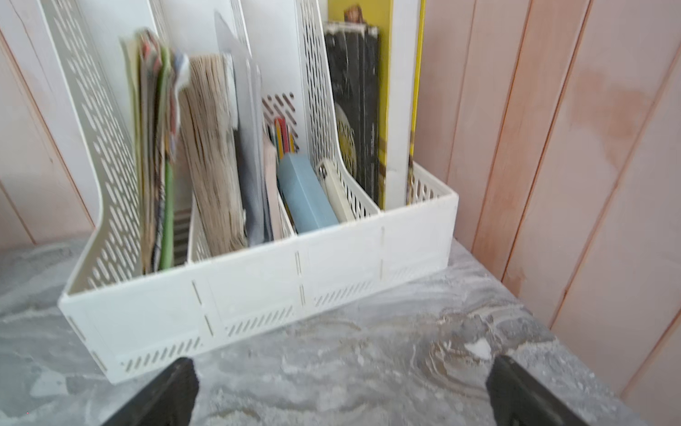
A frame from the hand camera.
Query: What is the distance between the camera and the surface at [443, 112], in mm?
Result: 392
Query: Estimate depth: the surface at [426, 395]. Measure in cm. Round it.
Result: 24
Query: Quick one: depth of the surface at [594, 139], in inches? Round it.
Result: 9
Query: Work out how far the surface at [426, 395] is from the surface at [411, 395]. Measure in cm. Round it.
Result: 1
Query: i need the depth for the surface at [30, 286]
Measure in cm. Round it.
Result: 38
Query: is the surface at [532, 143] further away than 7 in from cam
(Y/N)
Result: Y
